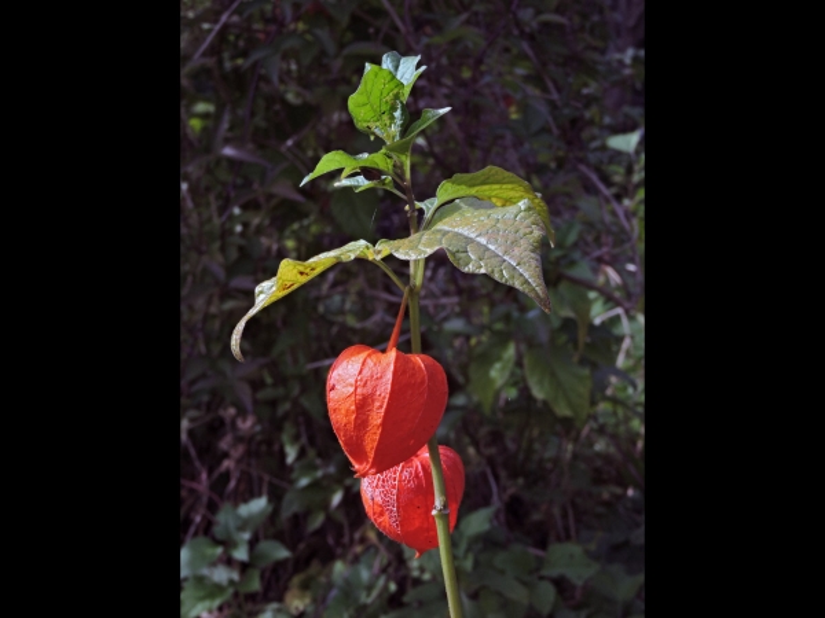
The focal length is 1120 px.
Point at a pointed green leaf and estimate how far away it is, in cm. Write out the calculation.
Location: (486, 246)
Opposite edges: (380, 241), (539, 256)
Span in pixels = √((539 − 380)² + (256 − 241)²) = 160 px
True span ≈ 6.1 cm
Depth = focal length × true span / span in pixels = 1120 × 6.1 / 160 = 42.7 cm
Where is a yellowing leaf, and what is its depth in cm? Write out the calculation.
Location: (297, 279)
Opposite edges: (233, 331), (365, 241)
Span in pixels = √((365 − 233)² + (331 − 241)²) = 160 px
True span ≈ 6.6 cm
Depth = focal length × true span / span in pixels = 1120 × 6.6 / 160 = 46.2 cm
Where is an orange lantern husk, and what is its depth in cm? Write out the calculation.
Location: (384, 403)
Opposite edges: (362, 477), (403, 304)
Span in pixels = √((403 − 362)² + (477 − 304)²) = 178 px
True span ≈ 7.5 cm
Depth = focal length × true span / span in pixels = 1120 × 7.5 / 178 = 47.2 cm
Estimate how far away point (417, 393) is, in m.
0.463
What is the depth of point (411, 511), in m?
0.506
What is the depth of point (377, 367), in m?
0.472
